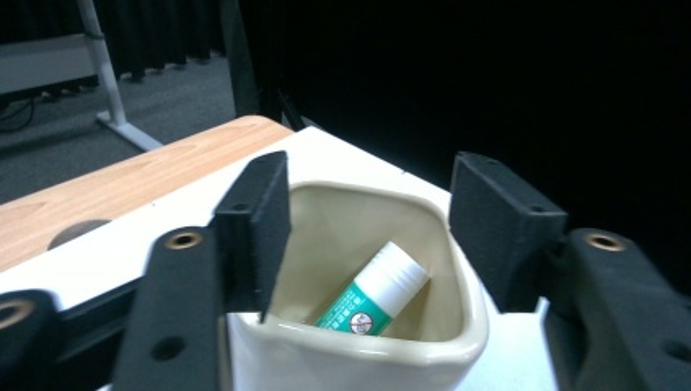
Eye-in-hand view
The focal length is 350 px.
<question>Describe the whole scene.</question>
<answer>A black two-jawed gripper reaches toward a cream-coloured, rounded-square container holding a green tube with a white cap. The container stands on a white surface beside a light wood-grain tabletop. Behind it are dark curtains, a grey floor and a pale metal stand or table leg.</answer>
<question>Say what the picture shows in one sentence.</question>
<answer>The picture shows a black gripper with its jaws on either side of a cream container that has a green-and-white tube lying inside it.</answer>
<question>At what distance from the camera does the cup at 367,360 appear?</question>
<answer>9.5 cm</answer>
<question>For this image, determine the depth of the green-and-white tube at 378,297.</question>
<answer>15.6 cm</answer>
